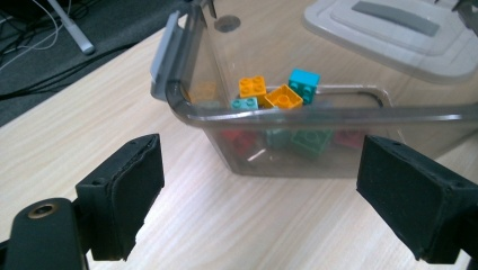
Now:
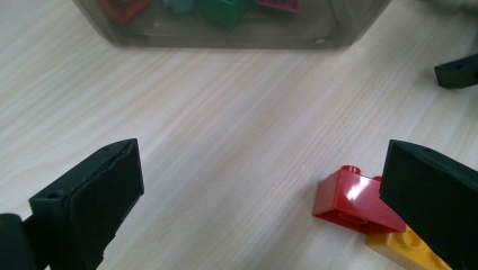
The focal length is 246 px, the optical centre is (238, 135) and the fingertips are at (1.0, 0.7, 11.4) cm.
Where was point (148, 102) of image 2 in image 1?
[263, 219]
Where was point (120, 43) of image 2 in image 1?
[238, 171]
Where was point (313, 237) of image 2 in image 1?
out of view
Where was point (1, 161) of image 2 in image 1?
[177, 260]
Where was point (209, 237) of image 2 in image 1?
out of view
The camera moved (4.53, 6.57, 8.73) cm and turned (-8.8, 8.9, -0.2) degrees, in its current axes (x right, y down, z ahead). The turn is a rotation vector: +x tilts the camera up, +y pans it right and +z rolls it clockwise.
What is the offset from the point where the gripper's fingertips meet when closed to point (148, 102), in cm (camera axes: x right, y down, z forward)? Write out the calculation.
In image 1: (263, 219)
Lens distortion: small
Corrected for the turn = (263, 219) rotated by (8.8, -8.9, 0.2) degrees = (224, 178)
Shift in x = 224 - 148 = 76 px
Pixels from centre = 224 - 238 = -14 px
Depth = (focal length * move right - pixels from centre * move ahead) / shift = (246 * 4.53 - (-14) * 8.73) / 76 = (1114.38 - (-122.22)) / 76 = 1236.6 / 76 = 16.3 cm
Right of the camera = (x - centre x) * depth / focal length = (148 - 238) * 16.3 / 246 = -6.0 cm
Down from the camera = (y - centre y) * depth / focal length = (102 - 135) * 16.3 / 246 = -2.2 cm
From the fingertips = (right, down, depth) - fingertips = (-6.0, -2.2, 16.3) - (1.0, 0.7, 11.4) = (-7.0, -2.9, 4.9) cm
Would closing now pinch that exact spot? no
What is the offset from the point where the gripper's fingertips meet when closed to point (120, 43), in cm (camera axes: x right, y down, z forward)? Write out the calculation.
In image 1: (238, 171)
Lens distortion: small
Corrected for the turn = (238, 171) rotated by (8.8, -8.9, 0.2) degrees = (200, 133)
Shift in y = 133 - 43 = 90 px
Pixels from centre = 133 - 135 = -2 px
Depth = (focal length * move down - pixels from centre * move ahead) / shift = (246 * 6.57 - (-2) * 8.73) / 90 = (1616.22 - (-17.46)) / 90 = 1633.68 / 90 = 18.2 cm
Right of the camera ~ -8.9 cm
Down from the camera ~ -6.9 cm
From the fingertips = (right, down, depth) - fingertips = (-8.9, -6.9, 18.2) - (1.0, 0.7, 11.4) = (-9.9, -7.6, 6.8) cm
Would closing now pinch that exact spot? no
